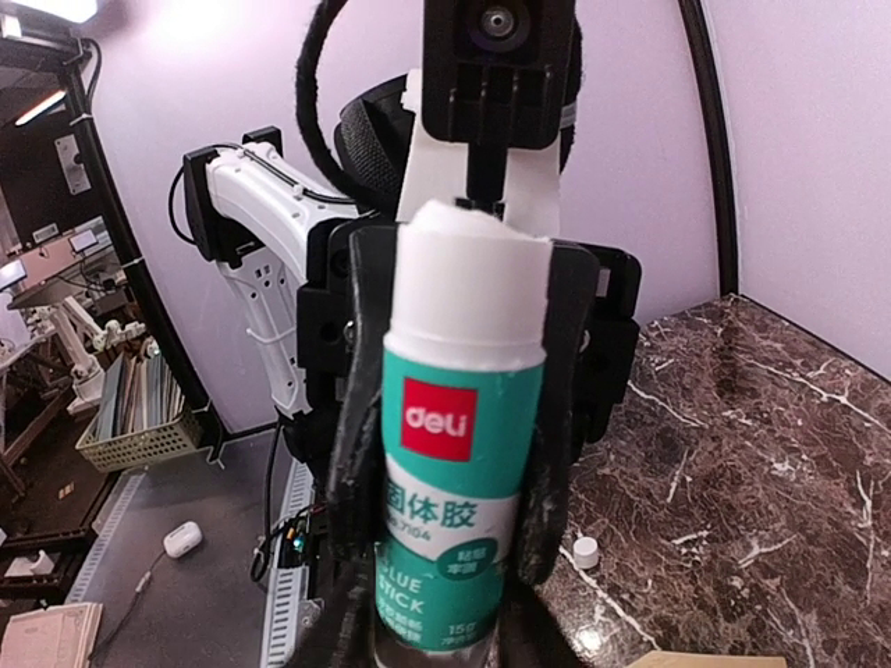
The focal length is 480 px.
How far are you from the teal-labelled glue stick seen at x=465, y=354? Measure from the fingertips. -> 6 cm
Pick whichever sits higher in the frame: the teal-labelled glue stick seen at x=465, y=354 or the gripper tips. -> the teal-labelled glue stick seen at x=465, y=354
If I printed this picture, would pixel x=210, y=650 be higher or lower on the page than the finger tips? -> lower
